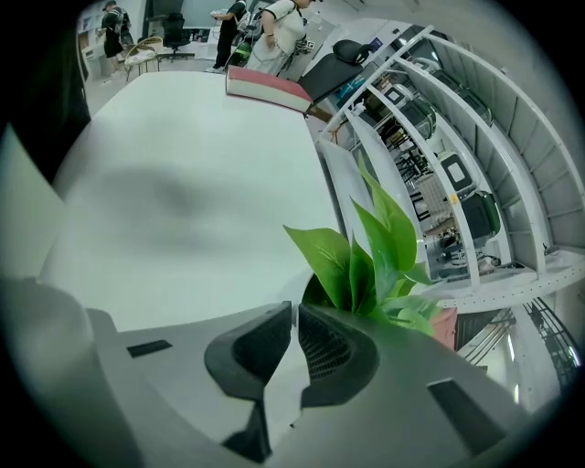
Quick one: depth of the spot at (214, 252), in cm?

Around 16.5 centimetres.

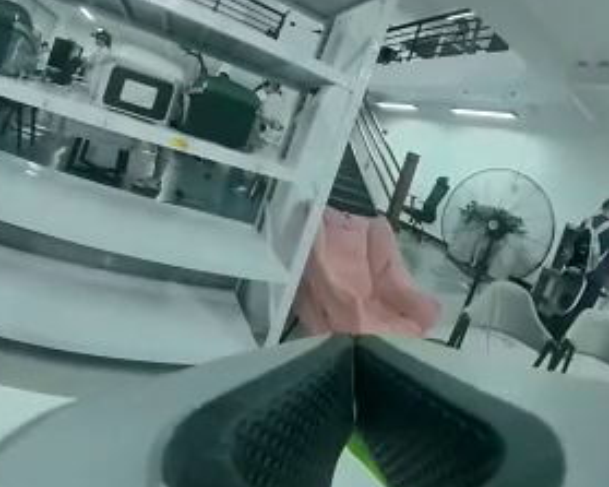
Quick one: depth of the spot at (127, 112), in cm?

Around 106.5 centimetres.

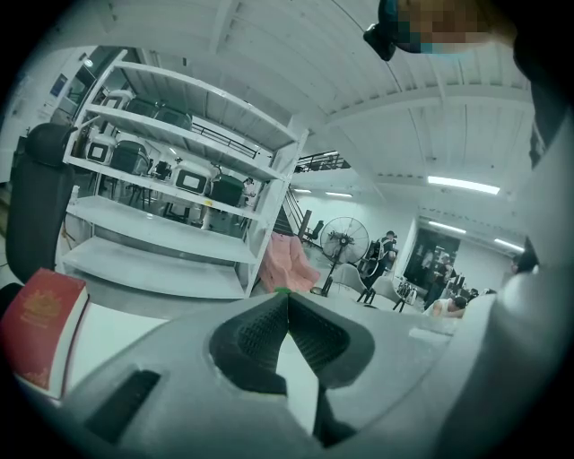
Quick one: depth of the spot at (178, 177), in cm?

Around 87.0 centimetres.

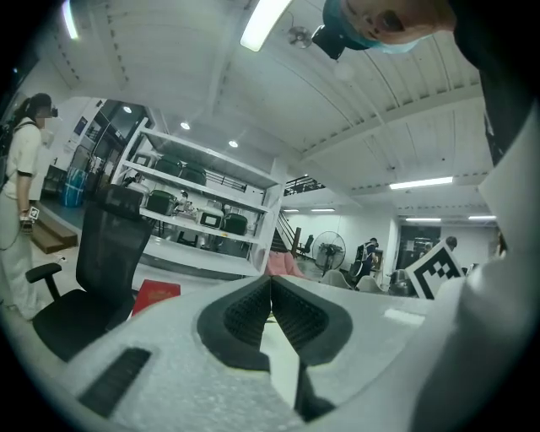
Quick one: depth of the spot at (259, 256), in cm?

Around 187.1 centimetres.

